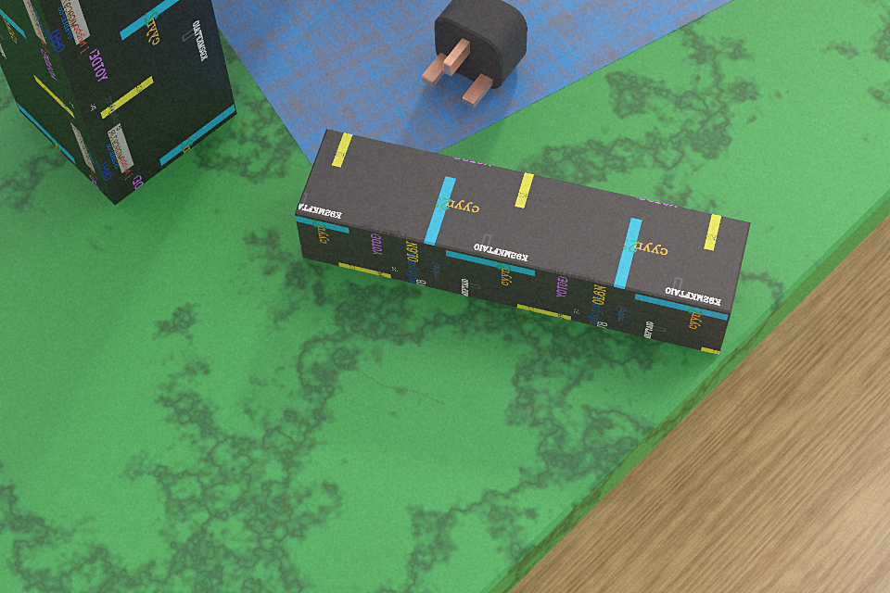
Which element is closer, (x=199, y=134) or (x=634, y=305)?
(x=634, y=305)

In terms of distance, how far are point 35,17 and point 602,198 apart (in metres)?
0.24

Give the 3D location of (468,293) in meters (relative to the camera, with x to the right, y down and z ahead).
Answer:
(0.010, -0.001, 0.687)

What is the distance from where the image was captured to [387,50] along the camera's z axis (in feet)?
2.47

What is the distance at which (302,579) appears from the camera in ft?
2.07

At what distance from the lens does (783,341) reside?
1600mm

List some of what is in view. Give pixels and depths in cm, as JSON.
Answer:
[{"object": "box", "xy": [522, 240], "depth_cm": 65.9}]

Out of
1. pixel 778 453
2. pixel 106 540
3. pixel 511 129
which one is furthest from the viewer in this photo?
pixel 778 453

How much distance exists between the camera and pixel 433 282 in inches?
27.03

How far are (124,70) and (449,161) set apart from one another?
13.8cm

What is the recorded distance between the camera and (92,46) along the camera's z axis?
63.1cm

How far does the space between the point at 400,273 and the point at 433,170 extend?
47 mm

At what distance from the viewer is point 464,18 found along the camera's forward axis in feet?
2.35

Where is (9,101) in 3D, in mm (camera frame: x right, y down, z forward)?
(-201, -90, 744)

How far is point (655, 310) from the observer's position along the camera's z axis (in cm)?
65.6

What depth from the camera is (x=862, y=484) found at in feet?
5.01

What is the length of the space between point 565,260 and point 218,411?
15.6cm

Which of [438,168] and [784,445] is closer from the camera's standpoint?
[438,168]
